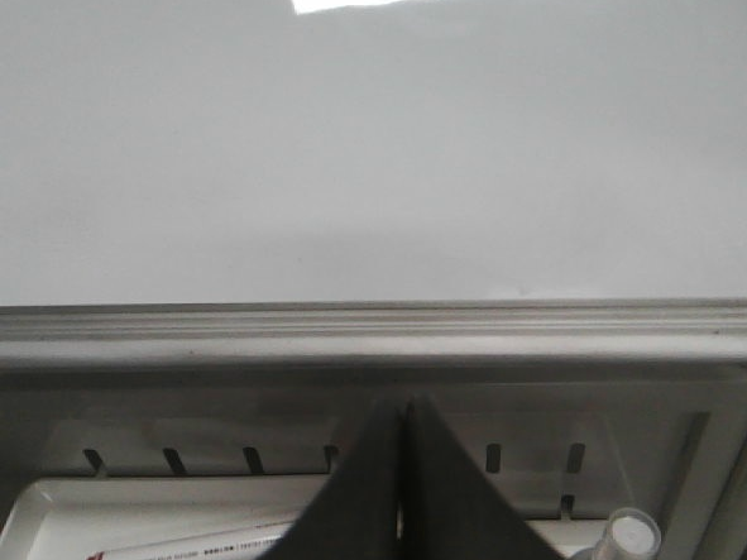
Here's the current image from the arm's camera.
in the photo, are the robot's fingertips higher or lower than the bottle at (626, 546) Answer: higher
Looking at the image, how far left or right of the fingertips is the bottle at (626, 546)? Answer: 81 mm to the right
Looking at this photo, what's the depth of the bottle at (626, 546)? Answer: about 232 mm
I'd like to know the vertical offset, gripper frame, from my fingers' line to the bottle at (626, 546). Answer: 105 mm down
